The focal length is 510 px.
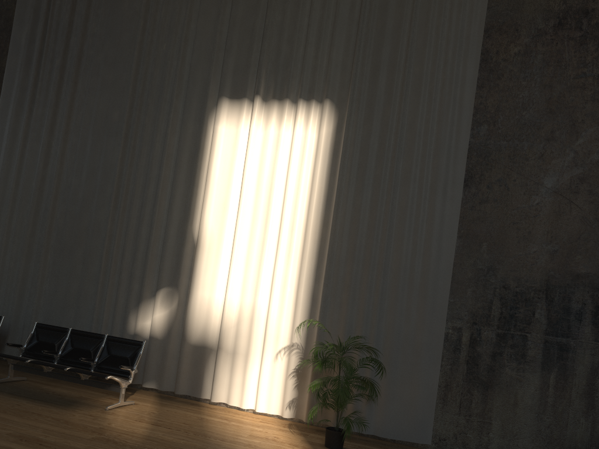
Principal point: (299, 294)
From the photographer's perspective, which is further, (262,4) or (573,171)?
(262,4)

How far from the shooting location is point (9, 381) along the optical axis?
23.1ft

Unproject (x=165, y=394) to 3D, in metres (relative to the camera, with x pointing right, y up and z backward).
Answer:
(-1.99, -1.49, -7.65)

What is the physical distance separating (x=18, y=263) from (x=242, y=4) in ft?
17.7

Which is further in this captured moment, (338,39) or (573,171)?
(338,39)

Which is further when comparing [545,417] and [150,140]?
[150,140]

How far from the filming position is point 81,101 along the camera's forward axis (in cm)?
827

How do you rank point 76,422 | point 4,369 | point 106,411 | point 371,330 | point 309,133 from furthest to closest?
point 4,369, point 309,133, point 371,330, point 106,411, point 76,422

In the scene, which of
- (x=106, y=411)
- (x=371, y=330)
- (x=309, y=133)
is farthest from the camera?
(x=309, y=133)

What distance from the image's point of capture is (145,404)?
22.4 feet

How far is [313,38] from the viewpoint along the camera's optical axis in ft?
23.6

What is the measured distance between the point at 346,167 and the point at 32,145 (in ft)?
17.4

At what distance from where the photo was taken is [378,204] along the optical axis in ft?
22.1

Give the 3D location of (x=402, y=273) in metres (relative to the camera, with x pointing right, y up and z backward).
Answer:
(1.32, 0.27, -6.60)

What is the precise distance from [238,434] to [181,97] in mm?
5072

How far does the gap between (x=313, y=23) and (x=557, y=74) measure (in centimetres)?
328

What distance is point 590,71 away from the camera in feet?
20.7

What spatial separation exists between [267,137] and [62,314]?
13.8 ft

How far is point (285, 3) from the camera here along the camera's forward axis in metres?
7.35

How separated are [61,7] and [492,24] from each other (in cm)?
685

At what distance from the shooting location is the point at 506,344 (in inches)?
250

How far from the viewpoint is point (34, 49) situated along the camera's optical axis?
8.71m

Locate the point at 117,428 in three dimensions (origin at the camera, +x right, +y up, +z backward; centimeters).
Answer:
(-195, -144, -549)
